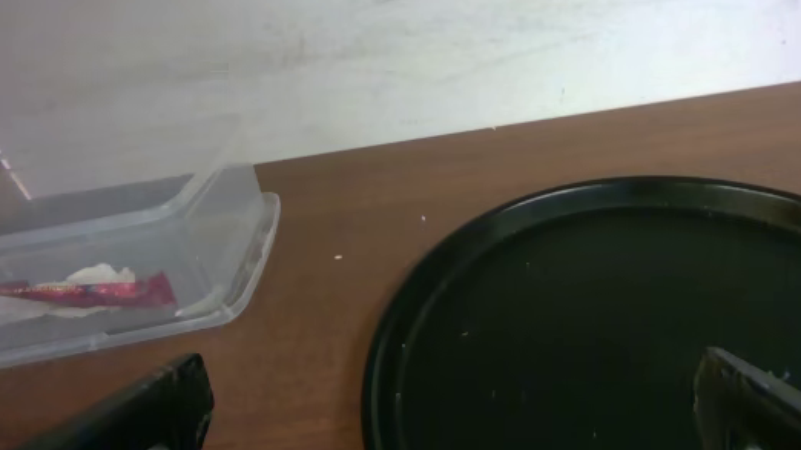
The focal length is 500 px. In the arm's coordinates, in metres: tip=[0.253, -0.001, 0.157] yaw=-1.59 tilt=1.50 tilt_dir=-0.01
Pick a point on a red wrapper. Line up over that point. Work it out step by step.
Red wrapper: pixel (149, 292)
Where the gripper would land: below the picture
Error right in the picture ≈ -0.249 m
Error up in the picture ≈ 0.221 m
Picture right, in the arm's axes = (cos(yaw), sin(yaw)) = (cos(-1.59), sin(-1.59)) = (-0.019, -1.000)
Picture up, in the arm's axes = (-sin(yaw), cos(yaw)) = (1.000, -0.019)
Move = error right * picture right + error up * picture up = -0.249 * (-0.019, -1.000) + 0.221 * (1.000, -0.019) = (0.226, 0.245) m
New position = tip + move = (0.253, -0.001) + (0.226, 0.245) = (0.479, 0.244) m
Length of the move = sqrt(0.226^2 + 0.245^2) = 0.333 m
Lined up before moving (within 0.02 m)? 0.333 >= 0.02, so no
